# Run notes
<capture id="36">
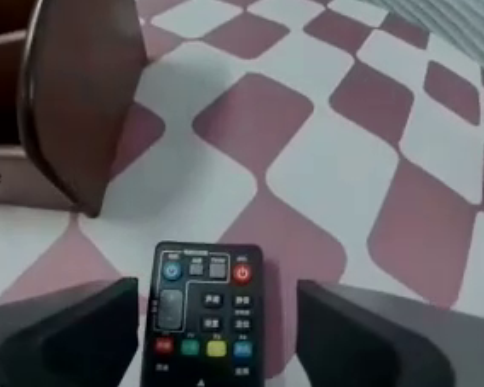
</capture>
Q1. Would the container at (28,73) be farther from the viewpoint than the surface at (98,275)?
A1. No.

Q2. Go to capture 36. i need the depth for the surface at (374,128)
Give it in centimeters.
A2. Its depth is about 18.5 cm.

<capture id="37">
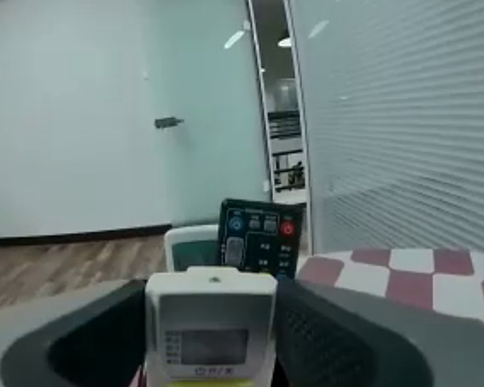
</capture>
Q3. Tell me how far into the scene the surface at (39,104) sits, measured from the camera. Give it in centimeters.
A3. 181.5 cm.

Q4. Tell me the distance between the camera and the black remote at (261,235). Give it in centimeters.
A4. Close to 14.3 cm.

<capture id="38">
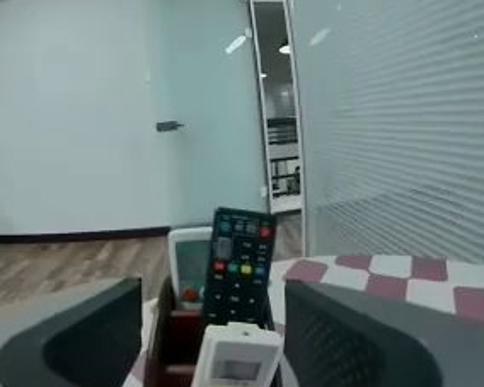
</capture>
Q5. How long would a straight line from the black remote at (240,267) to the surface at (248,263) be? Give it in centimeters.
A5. Looks like 0.6 cm.

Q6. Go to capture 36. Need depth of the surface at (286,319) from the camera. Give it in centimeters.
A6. I'd estimate 12.5 cm.

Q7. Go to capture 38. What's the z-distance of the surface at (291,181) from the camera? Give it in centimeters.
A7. The camera is 278.0 cm from the surface at (291,181).

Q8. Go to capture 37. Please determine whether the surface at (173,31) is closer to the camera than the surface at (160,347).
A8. No.

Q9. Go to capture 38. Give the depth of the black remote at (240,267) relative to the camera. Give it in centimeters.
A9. The camera is 19.0 cm from the black remote at (240,267).

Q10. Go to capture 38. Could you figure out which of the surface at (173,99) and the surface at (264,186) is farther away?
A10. The surface at (264,186) lies farther out.

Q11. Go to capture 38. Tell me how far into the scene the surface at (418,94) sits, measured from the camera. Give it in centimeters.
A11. I'd estimate 54.5 cm.

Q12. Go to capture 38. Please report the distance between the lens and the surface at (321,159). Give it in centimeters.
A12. Around 114.7 cm.

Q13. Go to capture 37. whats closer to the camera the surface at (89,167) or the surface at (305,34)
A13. The surface at (305,34).

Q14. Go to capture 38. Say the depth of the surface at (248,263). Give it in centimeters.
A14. 19.0 cm or so.

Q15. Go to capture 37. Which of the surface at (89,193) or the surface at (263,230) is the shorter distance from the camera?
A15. The surface at (263,230) is in front.

